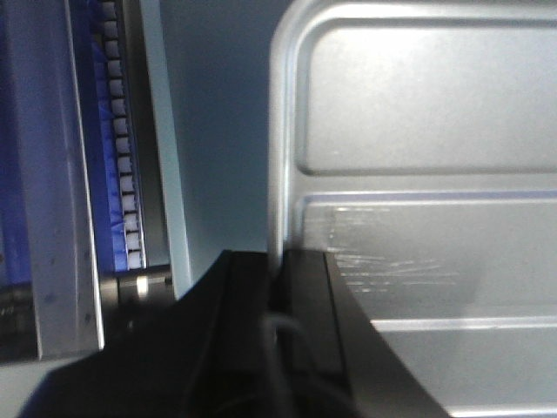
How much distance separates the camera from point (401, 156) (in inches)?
4.56

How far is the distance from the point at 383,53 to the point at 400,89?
1.0 centimetres

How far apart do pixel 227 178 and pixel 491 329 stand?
0.593 ft

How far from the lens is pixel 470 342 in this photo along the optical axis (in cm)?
13.8

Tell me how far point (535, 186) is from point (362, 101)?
0.056 metres

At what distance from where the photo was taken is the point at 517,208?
125mm

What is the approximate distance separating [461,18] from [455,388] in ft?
0.374

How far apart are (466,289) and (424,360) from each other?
0.026 m

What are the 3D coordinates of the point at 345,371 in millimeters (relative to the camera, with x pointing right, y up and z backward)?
(12, -28, -67)

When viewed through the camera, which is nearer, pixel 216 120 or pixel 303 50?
pixel 303 50

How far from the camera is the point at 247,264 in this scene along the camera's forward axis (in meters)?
0.104

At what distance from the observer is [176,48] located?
275 mm

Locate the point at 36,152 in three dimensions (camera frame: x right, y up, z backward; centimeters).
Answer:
(-13.8, 2.2, -25.6)

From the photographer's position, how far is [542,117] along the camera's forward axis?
114 mm

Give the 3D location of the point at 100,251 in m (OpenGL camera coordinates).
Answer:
(-0.107, -0.039, -0.274)

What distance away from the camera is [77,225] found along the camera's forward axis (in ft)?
0.856

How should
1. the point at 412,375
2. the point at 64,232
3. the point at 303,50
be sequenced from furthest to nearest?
1. the point at 64,232
2. the point at 303,50
3. the point at 412,375

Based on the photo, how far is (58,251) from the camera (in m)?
0.257

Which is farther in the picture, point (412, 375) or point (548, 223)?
point (548, 223)

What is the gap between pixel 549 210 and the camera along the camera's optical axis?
0.125 meters

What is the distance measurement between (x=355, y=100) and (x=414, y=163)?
24 millimetres

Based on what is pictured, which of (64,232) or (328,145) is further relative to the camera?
(64,232)

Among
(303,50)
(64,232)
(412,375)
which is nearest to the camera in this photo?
(412,375)
